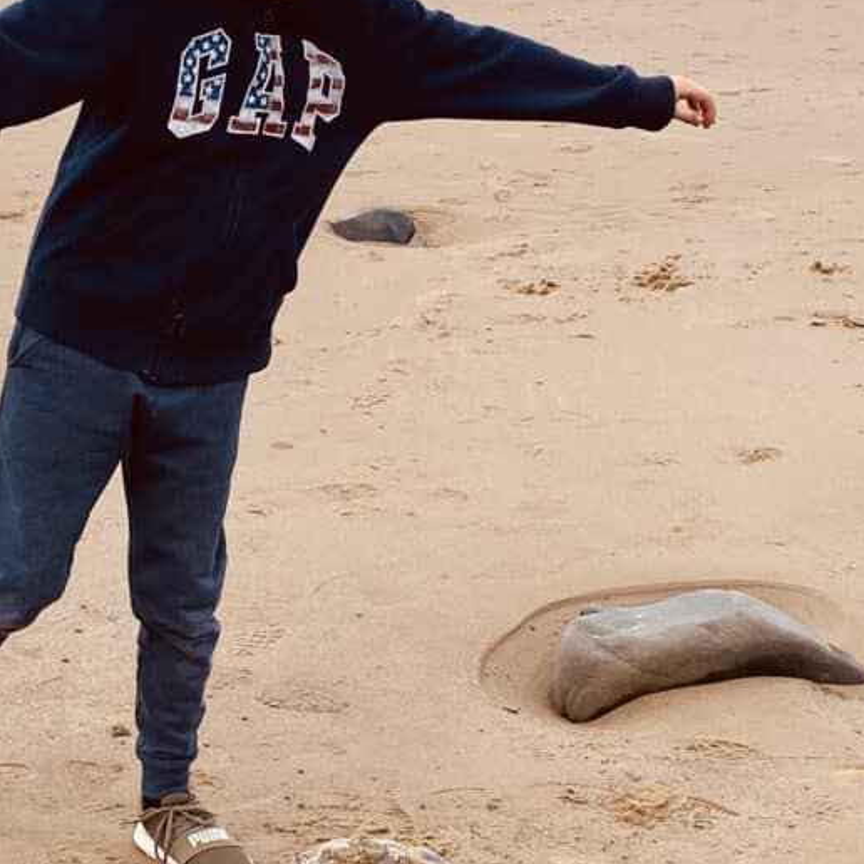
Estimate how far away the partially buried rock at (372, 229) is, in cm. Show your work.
Edges: (330, 223), (416, 228)
True span: about 27.7 cm
Span in pixels = sqrt((416 - 330)^2 + (228 - 223)^2) = 86 px
Focal length: about 2080 px
Distance = focal length * true span / span in pixels = 2080 * 27.7 / 86 = 670.0 cm
